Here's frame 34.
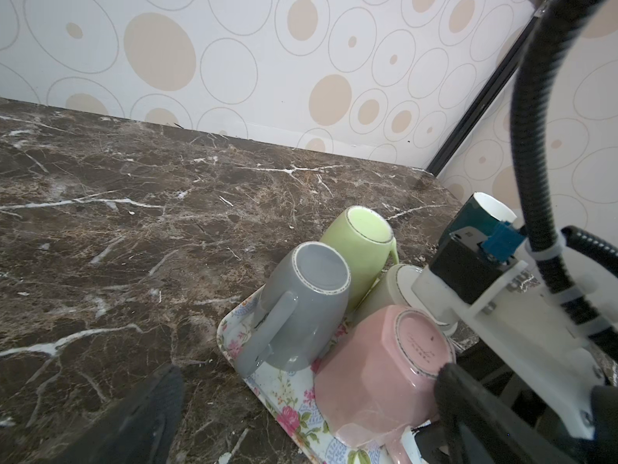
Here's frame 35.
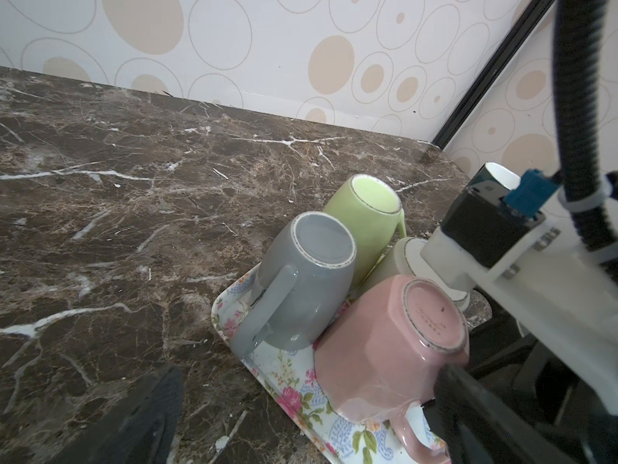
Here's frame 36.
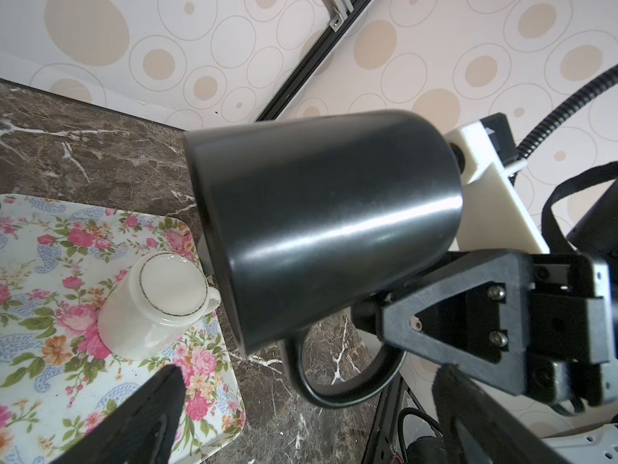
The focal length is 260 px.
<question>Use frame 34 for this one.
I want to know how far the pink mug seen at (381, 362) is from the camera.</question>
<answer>around 17.6 cm</answer>
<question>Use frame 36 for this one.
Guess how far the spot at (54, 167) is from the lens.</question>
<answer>around 33.4 cm</answer>
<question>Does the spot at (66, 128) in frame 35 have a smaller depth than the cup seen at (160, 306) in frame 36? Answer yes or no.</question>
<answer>no</answer>
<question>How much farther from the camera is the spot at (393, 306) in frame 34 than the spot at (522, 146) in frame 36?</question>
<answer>3.9 cm</answer>
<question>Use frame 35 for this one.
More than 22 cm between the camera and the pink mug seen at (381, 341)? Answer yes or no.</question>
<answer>no</answer>
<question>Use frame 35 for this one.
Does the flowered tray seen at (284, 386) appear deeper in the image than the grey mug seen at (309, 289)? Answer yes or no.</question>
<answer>yes</answer>
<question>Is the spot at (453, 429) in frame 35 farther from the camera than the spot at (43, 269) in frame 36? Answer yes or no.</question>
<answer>no</answer>
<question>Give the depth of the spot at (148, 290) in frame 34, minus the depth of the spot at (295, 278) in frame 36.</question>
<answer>17.5 cm</answer>
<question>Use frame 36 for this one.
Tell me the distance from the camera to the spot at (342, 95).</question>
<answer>around 69.2 cm</answer>
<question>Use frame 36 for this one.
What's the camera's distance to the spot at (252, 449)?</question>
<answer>around 31.2 cm</answer>
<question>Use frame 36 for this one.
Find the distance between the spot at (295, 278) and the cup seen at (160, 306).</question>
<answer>around 21.5 cm</answer>
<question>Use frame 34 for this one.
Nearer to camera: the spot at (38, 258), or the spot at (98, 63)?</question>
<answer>the spot at (38, 258)</answer>
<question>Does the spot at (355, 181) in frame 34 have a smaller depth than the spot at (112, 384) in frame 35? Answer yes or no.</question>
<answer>no</answer>
